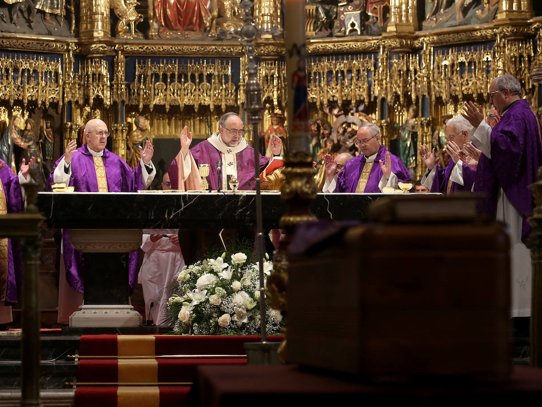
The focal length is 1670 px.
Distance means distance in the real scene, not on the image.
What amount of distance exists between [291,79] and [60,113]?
17123 millimetres

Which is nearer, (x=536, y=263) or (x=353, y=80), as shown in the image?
(x=536, y=263)

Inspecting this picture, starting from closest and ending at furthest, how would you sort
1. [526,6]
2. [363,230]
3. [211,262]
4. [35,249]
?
1. [363,230]
2. [35,249]
3. [211,262]
4. [526,6]

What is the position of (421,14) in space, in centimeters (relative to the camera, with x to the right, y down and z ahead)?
(208, -262, 2308)

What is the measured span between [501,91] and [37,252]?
705 cm

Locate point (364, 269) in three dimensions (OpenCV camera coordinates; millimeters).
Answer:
(229, 160, 4064)

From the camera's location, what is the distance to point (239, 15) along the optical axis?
79.3 ft

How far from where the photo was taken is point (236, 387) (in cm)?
419

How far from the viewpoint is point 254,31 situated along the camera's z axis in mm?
7742

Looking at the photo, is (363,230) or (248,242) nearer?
(363,230)

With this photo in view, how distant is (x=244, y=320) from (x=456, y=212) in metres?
6.60

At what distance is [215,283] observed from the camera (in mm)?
11084

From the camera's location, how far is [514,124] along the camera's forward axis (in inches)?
487

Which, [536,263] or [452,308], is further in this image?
[536,263]

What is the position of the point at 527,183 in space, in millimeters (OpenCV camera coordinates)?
(1878, -144, 12207)

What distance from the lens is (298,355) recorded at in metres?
5.00

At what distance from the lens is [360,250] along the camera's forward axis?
406cm

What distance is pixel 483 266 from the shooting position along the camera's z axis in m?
4.16

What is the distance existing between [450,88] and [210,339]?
12.0m

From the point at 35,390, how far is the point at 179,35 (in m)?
18.3

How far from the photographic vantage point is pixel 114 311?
1184 cm

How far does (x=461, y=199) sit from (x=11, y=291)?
970cm

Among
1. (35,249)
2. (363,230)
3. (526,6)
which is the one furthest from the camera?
(526,6)
